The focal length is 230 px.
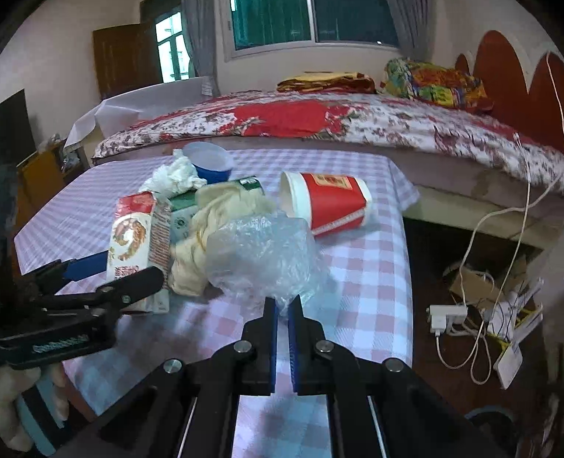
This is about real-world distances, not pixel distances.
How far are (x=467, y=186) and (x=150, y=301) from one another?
623 mm

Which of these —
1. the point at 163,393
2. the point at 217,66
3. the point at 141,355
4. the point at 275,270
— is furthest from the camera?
the point at 217,66

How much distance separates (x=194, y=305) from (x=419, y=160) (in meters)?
0.497

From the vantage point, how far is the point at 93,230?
320 millimetres

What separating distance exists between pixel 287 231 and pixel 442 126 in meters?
0.504

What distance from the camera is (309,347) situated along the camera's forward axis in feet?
0.253

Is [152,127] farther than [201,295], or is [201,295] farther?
[152,127]

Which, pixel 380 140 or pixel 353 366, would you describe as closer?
pixel 353 366

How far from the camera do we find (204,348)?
0.476ft

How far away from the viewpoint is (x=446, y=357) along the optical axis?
1.428 feet

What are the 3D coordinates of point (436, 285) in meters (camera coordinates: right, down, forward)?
(0.535, 0.186, 0.630)

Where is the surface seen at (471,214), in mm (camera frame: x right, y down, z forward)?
(494, -47, 438)

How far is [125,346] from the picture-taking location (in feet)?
0.472

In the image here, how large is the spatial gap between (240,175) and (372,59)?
1.921 meters

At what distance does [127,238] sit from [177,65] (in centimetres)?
309.3

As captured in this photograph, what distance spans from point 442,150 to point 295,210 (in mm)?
411

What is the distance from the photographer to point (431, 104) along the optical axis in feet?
2.778

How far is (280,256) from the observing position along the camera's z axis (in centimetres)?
11.5

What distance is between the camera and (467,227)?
466mm

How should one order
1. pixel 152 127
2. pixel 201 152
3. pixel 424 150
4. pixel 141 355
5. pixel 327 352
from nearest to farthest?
pixel 327 352 → pixel 141 355 → pixel 201 152 → pixel 424 150 → pixel 152 127

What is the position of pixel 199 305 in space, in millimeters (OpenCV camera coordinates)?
(-72, 65, 179)

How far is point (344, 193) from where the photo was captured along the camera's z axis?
0.663 ft

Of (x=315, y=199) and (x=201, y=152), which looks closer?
(x=315, y=199)
